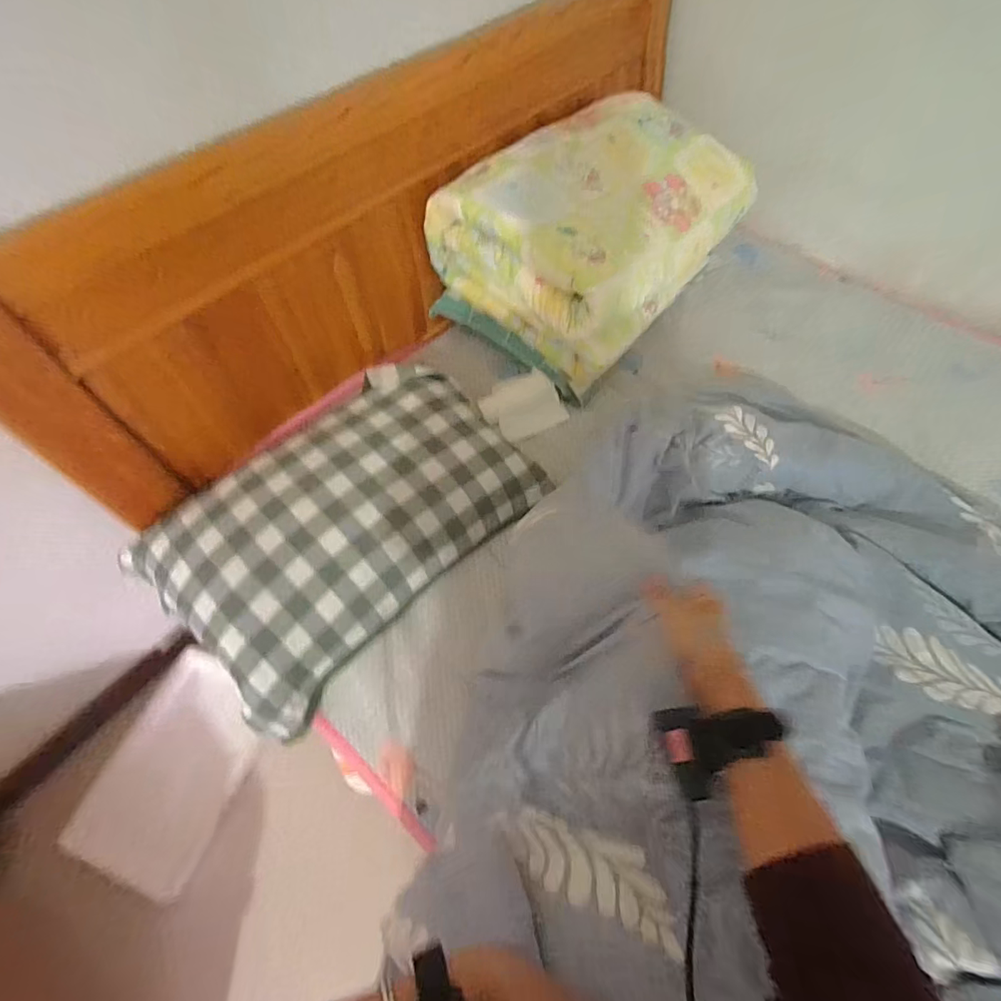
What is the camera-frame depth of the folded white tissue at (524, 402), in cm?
111.0
